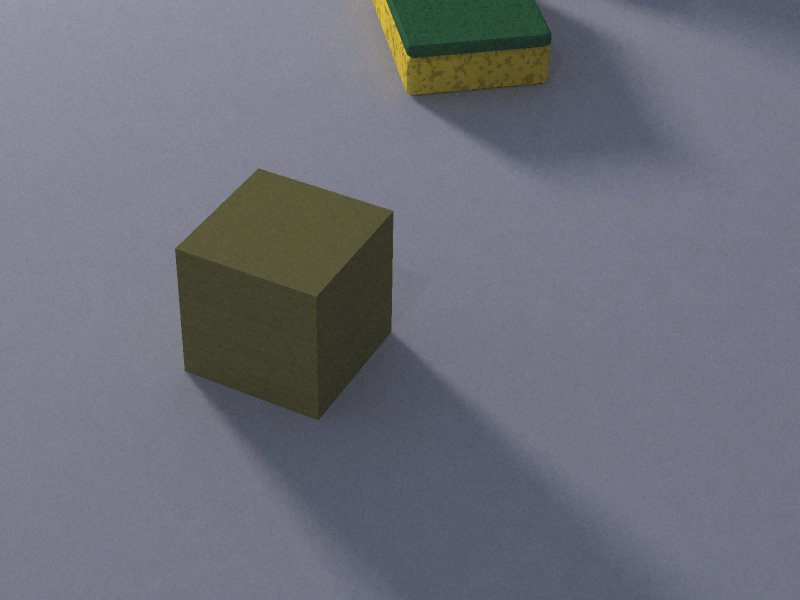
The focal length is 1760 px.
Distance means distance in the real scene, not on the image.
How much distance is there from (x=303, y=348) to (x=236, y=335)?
27 millimetres

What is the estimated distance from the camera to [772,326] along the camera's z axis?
0.646 m

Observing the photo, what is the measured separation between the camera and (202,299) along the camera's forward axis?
0.595 meters

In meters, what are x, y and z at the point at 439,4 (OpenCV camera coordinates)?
(0.017, -0.131, 0.777)

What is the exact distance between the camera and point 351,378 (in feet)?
2.028

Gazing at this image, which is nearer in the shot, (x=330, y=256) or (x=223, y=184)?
(x=330, y=256)

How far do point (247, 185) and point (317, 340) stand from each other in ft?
0.229

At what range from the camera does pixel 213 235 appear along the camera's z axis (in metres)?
0.593

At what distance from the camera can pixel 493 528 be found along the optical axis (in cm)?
56.4

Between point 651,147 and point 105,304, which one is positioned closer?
point 105,304

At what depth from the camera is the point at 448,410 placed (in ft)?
1.992

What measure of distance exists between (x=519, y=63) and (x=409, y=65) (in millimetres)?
49

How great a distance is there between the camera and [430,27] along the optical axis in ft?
2.497

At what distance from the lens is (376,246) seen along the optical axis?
60.2 cm

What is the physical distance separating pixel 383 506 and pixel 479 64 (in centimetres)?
25.7

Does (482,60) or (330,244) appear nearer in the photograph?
(330,244)

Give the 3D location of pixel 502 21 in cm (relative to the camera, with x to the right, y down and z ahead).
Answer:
(4.5, -12.1, 76.6)

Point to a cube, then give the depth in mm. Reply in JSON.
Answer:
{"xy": [286, 291], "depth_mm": 574}
